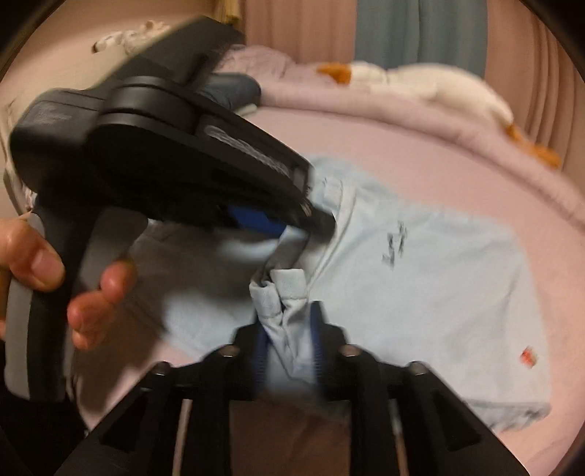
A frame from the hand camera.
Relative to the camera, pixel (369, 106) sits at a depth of 39.1 centimeters.
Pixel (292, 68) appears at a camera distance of 80.5 centimeters.
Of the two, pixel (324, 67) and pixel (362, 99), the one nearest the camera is pixel (362, 99).
